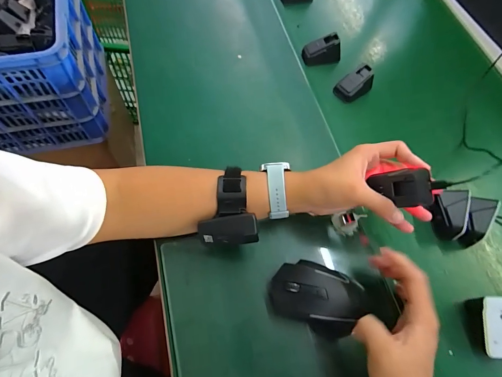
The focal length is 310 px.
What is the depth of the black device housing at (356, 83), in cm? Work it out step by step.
Opposite edges: (334, 94), (372, 70)
Actual size ≈ 7.8 cm
Size in the image = √((372 − 334)² + (94 − 70)²) = 45 px
Distance = focal length × actual size ÷ size in the image = 310 × 7.8 ÷ 45 = 53.7 cm
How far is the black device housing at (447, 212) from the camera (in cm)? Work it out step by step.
Opposite edges: (449, 189), (449, 241)
Actual size ≈ 7.3 cm
Size in the image = 241 − 189 = 52 px
Distance = focal length × actual size ÷ size in the image = 310 × 7.3 ÷ 52 = 43.5 cm
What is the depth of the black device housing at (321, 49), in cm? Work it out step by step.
Opposite edges: (301, 50), (340, 50)
Actual size ≈ 7.2 cm
Size in the image = 340 − 301 = 39 px
Distance = focal length × actual size ÷ size in the image = 310 × 7.2 ÷ 39 = 57.2 cm
